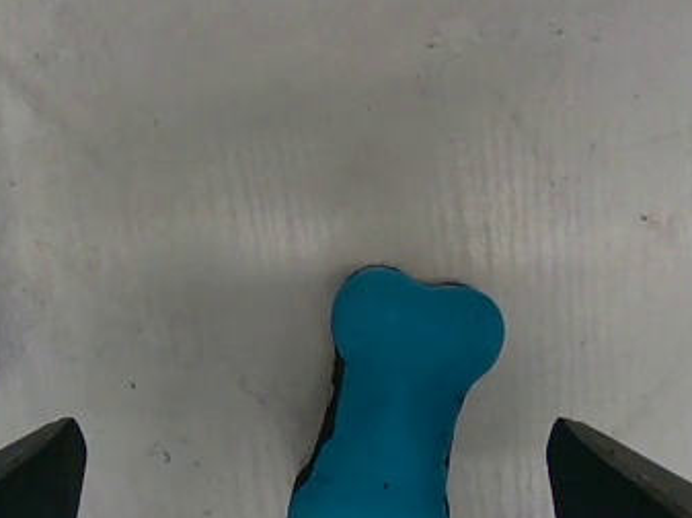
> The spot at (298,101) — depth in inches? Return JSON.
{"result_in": 7.9}
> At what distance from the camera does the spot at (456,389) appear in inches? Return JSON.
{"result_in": 7.3}
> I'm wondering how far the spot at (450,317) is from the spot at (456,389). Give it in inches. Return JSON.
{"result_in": 0.7}
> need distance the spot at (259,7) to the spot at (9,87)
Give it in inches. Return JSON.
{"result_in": 2.6}
